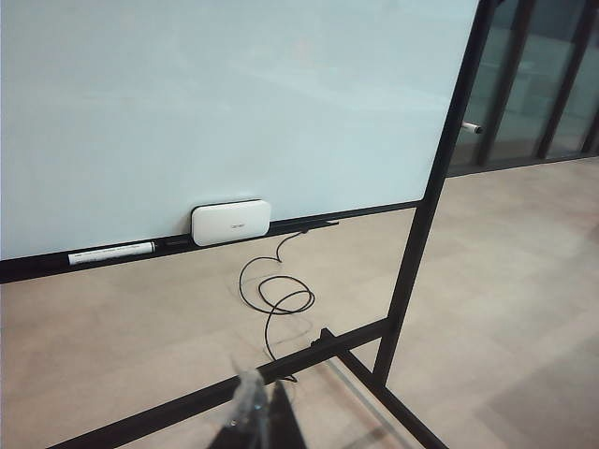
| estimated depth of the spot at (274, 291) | 175 cm |
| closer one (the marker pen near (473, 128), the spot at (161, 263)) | the marker pen near (473, 128) |
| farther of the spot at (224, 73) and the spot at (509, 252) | the spot at (509, 252) |
